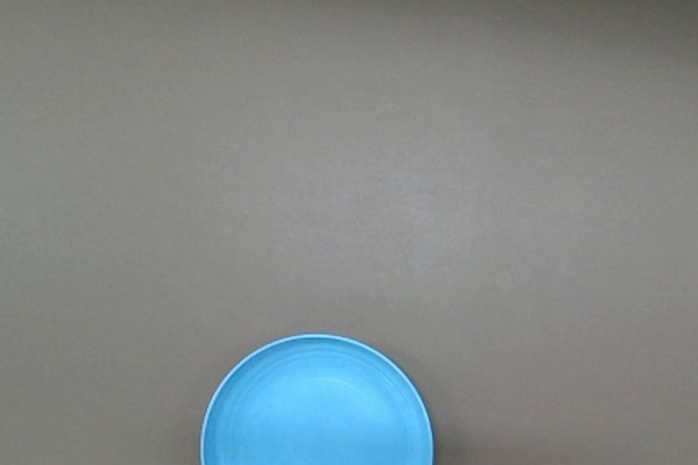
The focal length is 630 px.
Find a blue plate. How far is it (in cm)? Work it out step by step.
Position in the image: (315, 431)
Edge pixels: (201, 449), (432, 449)
Span in the image = 432 - 201 = 231 px
Real span ~ 19.9 cm
Distance = focal length * real span / span in the image = 630 * 19.9 / 231 = 54.3 cm
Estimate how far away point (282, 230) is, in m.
0.557
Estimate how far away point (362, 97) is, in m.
0.556
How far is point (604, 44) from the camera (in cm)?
55.6
